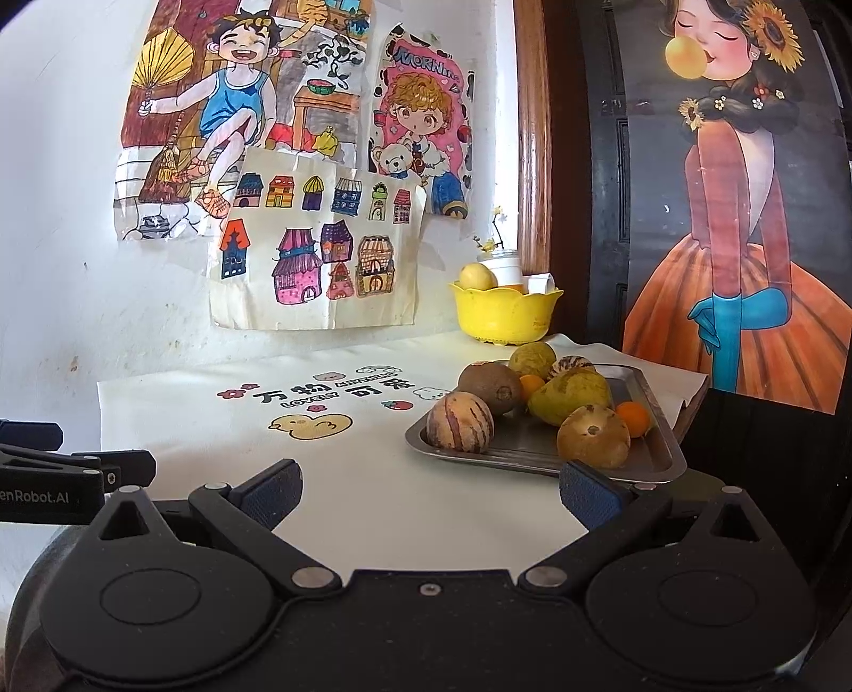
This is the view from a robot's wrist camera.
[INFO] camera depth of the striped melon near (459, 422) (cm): 26.4
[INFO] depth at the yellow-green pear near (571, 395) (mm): 310
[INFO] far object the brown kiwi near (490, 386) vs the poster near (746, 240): poster
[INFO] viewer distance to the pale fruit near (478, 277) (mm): 642
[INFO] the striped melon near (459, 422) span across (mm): 47
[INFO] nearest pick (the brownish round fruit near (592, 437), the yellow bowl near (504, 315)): brownish round fruit
